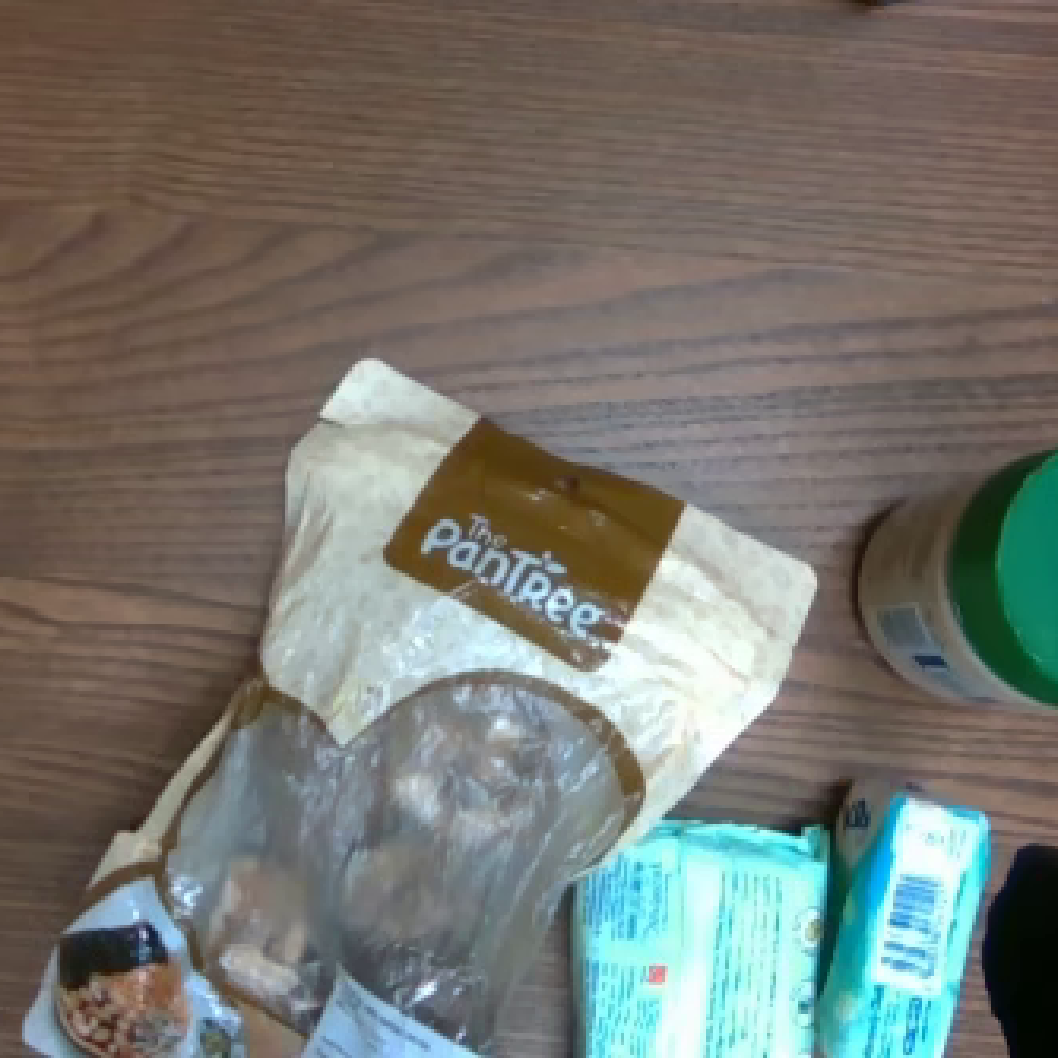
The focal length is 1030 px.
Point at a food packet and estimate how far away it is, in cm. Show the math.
Position in the image: (704, 904)
Opposite edges: (574, 964), (818, 964)
Span in the image = 818 - 574 = 244 px
Actual span: about 6.7 cm
Distance = focal length * actual span / span in the image = 1030 * 6.7 / 244 = 28.3 cm
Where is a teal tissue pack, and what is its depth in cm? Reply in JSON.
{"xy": [910, 841], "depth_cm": 26.8}
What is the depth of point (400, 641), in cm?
28.5
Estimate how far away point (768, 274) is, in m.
0.338
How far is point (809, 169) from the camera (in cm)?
34.2
